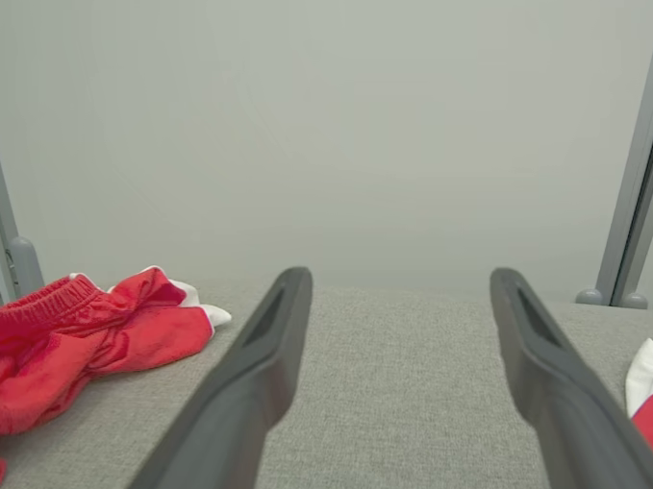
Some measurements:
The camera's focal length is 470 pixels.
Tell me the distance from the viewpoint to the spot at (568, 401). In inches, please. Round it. 3
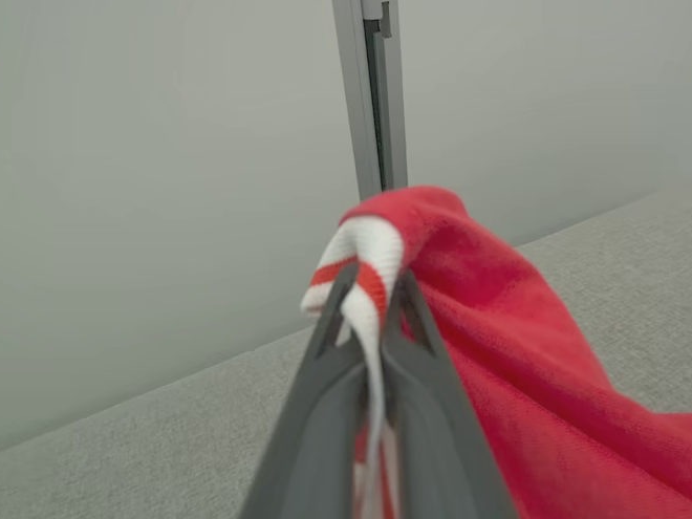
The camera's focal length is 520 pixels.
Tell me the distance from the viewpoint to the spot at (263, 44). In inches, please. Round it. 19
